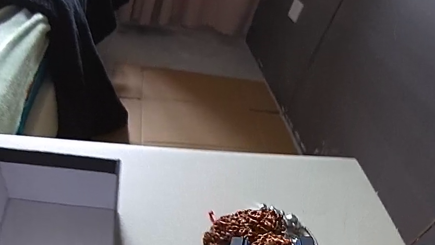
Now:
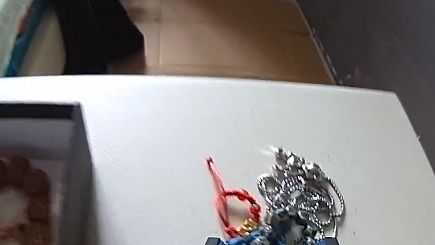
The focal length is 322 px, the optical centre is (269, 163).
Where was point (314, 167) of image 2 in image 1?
[293, 217]
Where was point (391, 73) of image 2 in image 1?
[356, 141]
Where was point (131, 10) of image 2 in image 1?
[116, 87]
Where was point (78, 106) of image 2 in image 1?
[118, 162]
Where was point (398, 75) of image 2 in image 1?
[362, 142]
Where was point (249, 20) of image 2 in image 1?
[223, 99]
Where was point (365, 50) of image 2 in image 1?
[331, 124]
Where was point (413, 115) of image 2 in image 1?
[378, 180]
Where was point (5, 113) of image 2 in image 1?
[52, 162]
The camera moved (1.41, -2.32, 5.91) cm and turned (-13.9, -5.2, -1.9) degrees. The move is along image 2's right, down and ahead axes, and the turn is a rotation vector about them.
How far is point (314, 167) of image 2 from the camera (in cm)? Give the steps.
Match in image 1: (293, 217)
Lens distortion: small
With the camera's turn undone = (293, 217) rotated by (13.9, 5.2, 1.9) degrees = (322, 140)
Shift in y = 140 − 167 = -27 px
Pixels from centre = 140 − 163 = -23 px
Depth = (focal length × move down − pixels from centre × move ahead) / shift = (322 × (-2.32) − (-23) × 5.91) / (-27) = (-747.04 − (-135.93)) / (-27) = -611.11 / (-27) = 22.6 cm
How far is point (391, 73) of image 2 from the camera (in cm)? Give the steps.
Match in image 1: (356, 141)
Lens distortion: too large to triangulate
Depth by eye ≈ 75.8 cm
